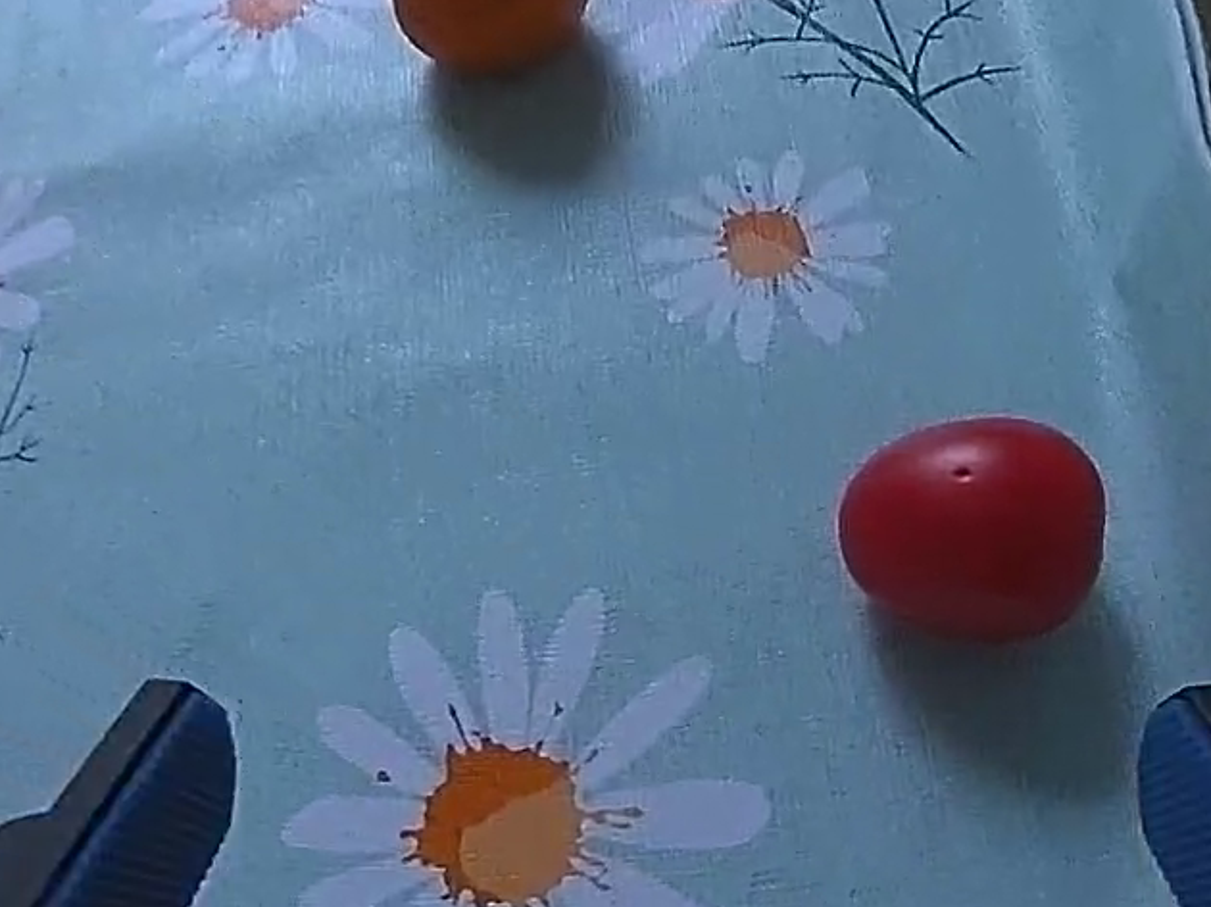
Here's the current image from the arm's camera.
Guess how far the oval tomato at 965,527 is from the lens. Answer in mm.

Approximately 144 millimetres.

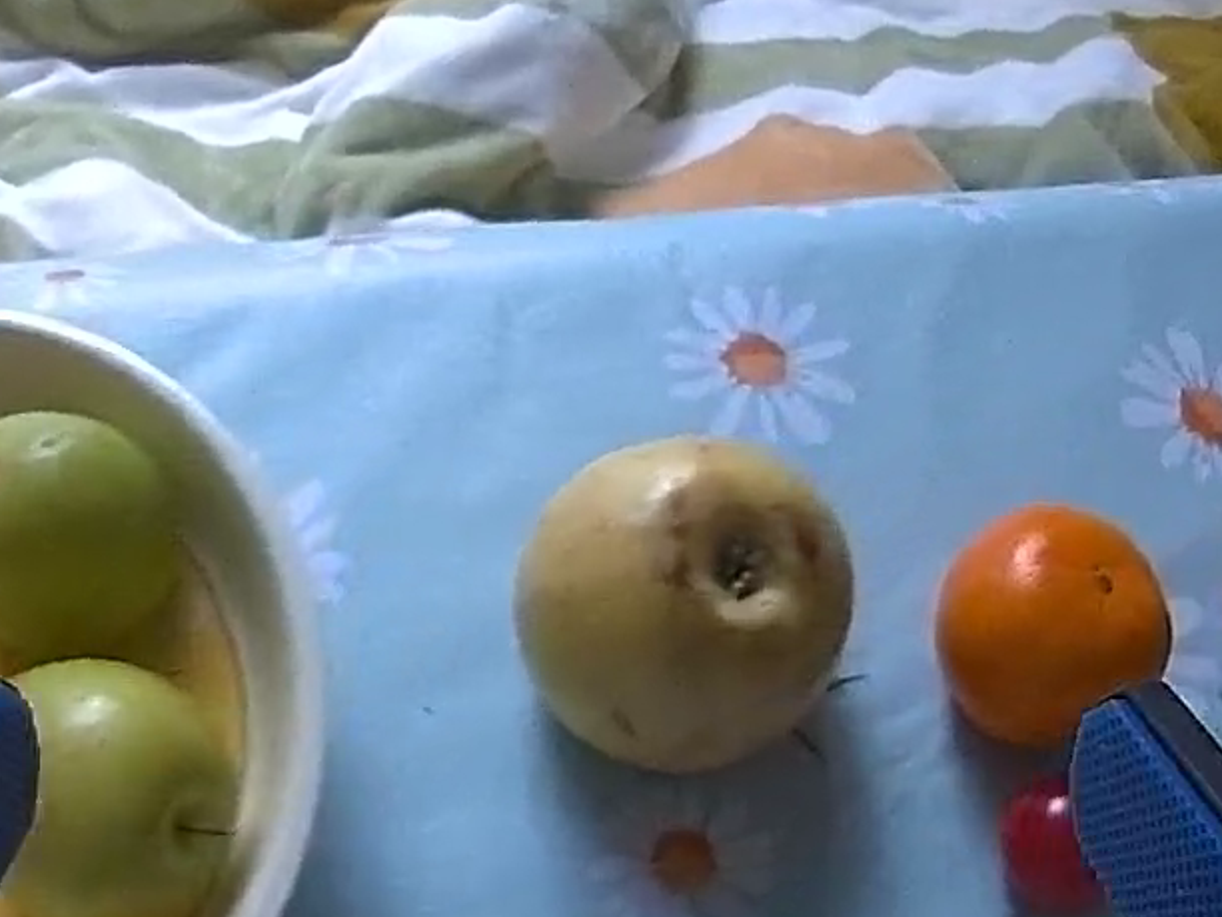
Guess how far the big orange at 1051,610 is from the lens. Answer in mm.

Approximately 248 millimetres.

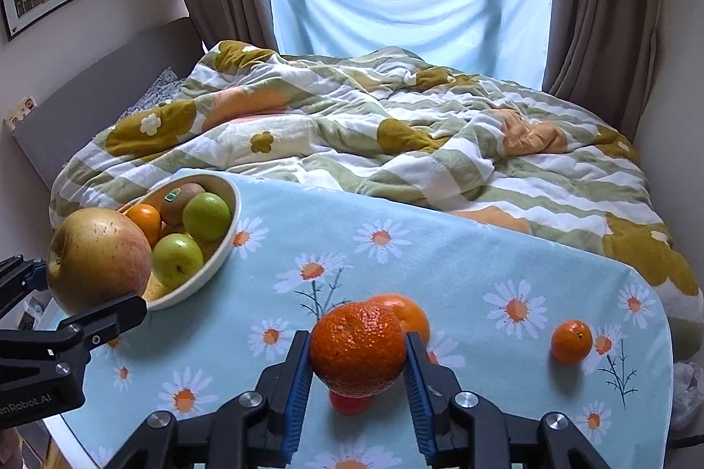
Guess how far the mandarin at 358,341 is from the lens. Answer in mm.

Approximately 106 millimetres.

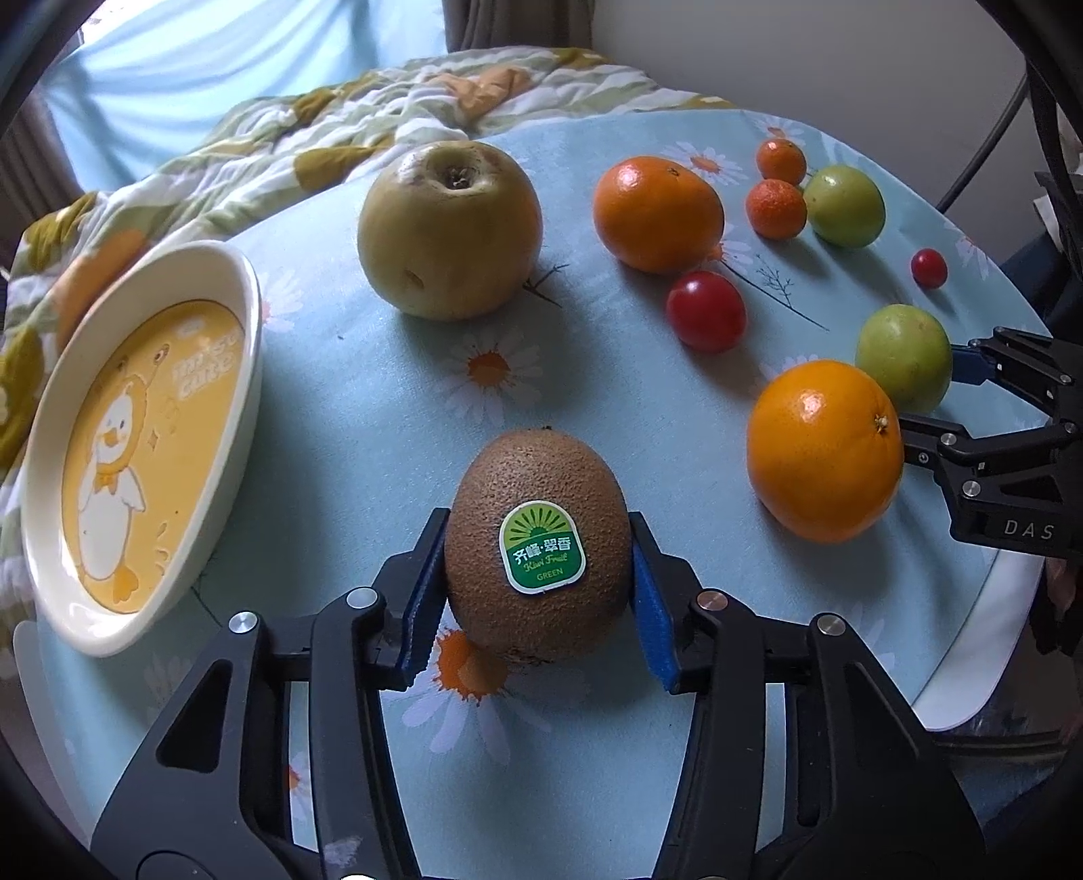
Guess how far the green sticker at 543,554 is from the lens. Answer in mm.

Approximately 87 millimetres.

